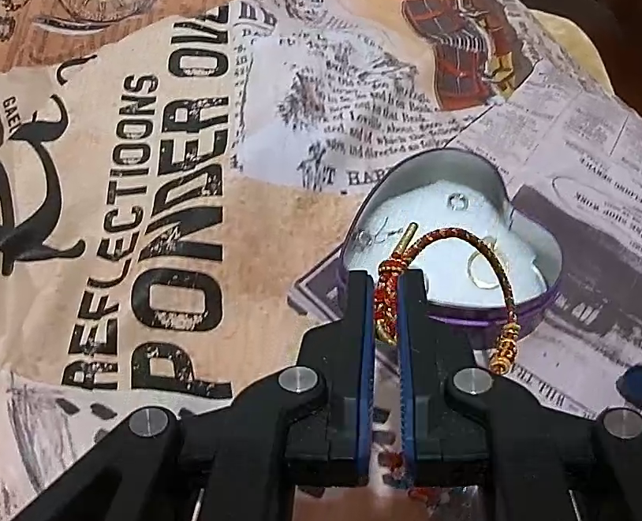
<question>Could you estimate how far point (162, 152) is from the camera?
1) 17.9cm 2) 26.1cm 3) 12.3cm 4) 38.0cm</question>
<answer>2</answer>
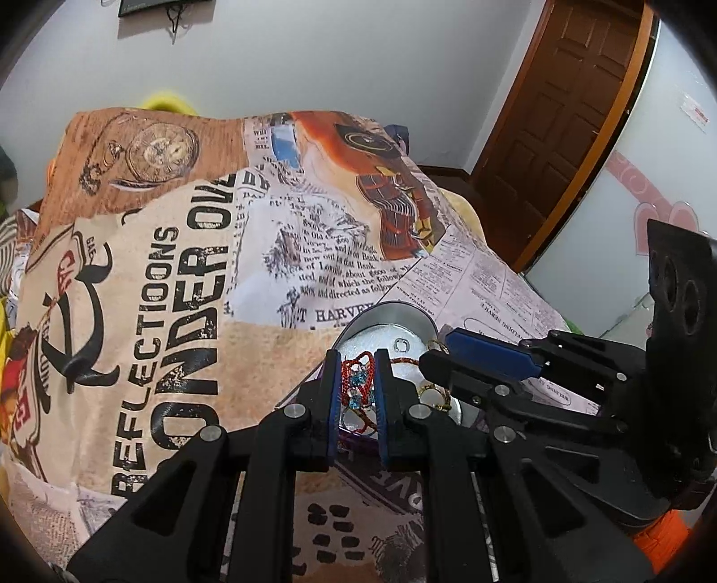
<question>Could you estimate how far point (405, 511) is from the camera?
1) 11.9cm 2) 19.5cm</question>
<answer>1</answer>
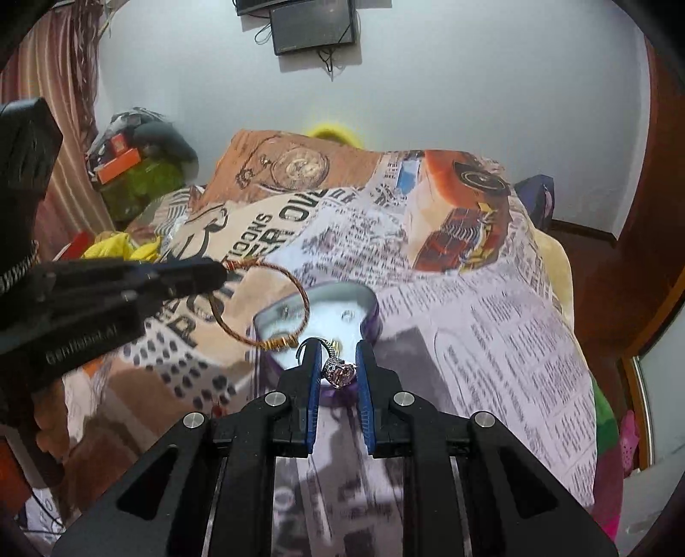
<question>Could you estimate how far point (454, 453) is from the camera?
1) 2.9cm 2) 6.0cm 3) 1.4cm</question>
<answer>2</answer>
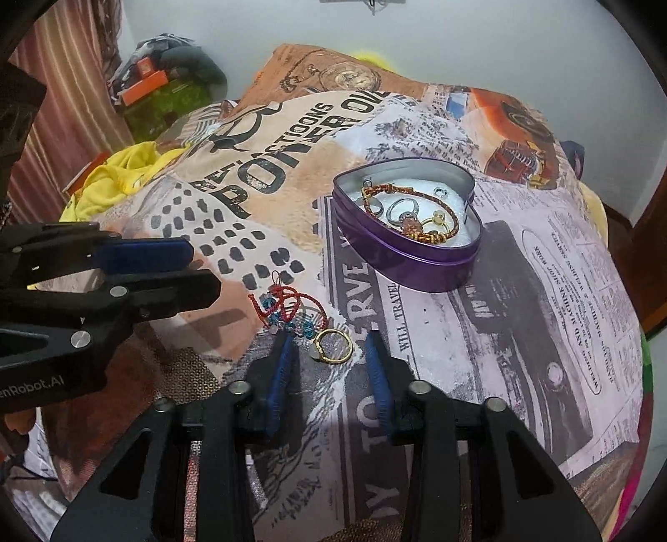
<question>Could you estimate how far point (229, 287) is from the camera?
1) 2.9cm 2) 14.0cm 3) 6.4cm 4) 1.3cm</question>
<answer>2</answer>
